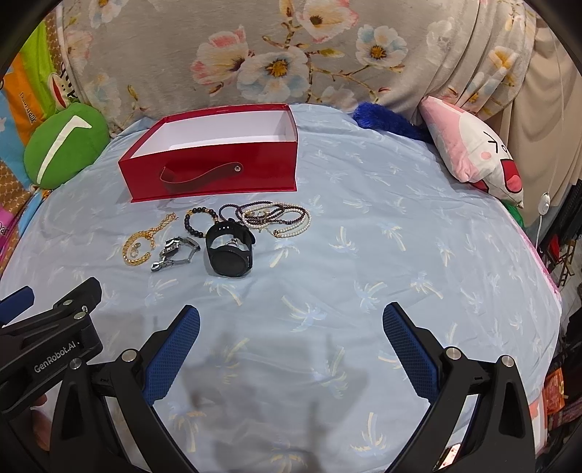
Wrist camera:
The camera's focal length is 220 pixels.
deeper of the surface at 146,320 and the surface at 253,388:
The surface at 146,320.
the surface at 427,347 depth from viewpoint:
2.7in.
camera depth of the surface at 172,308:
9.1in.
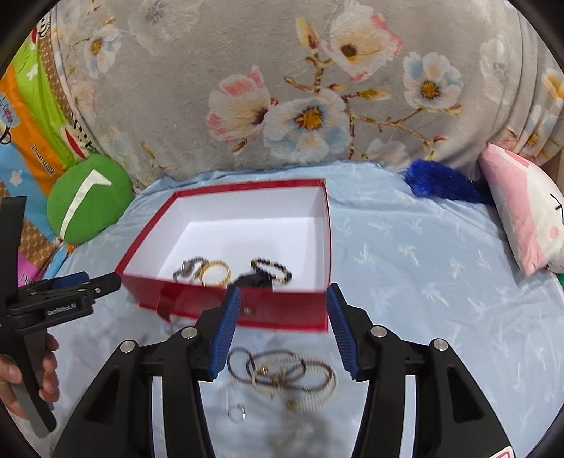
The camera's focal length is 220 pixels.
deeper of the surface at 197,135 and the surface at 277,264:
The surface at 197,135.
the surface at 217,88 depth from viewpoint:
15.8in.
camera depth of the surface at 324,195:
14.3in.
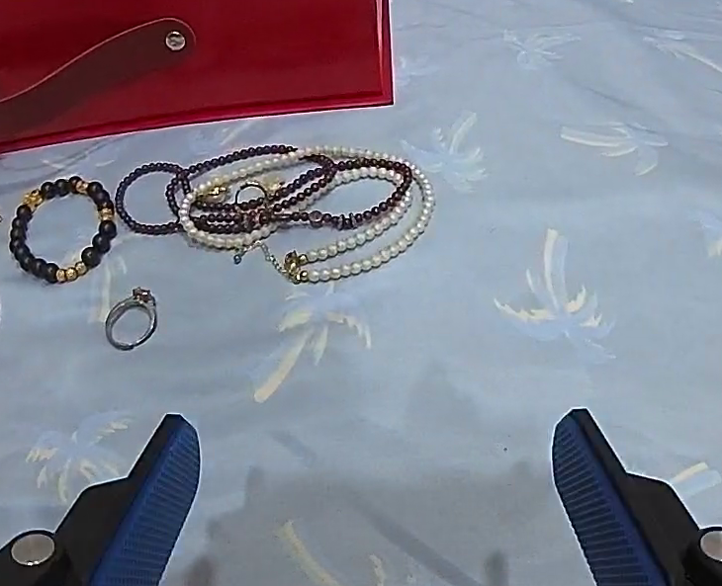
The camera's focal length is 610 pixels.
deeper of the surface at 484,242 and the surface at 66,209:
The surface at 66,209.
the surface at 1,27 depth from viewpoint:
9.7in.
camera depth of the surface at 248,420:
7.5in.
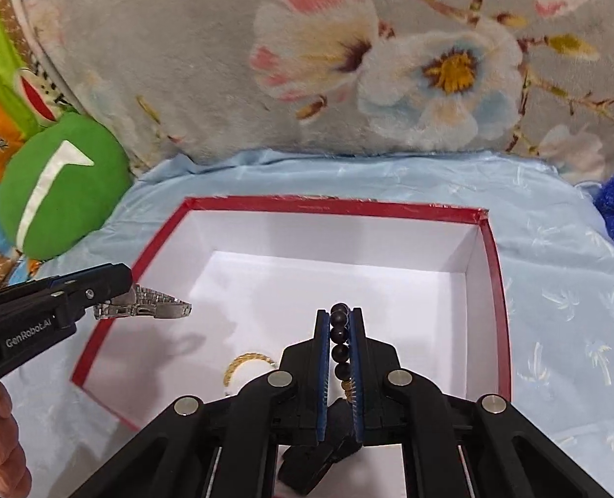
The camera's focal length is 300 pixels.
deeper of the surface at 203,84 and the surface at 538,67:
The surface at 203,84.
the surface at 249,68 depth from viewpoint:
13.9in.
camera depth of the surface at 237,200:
12.5in.
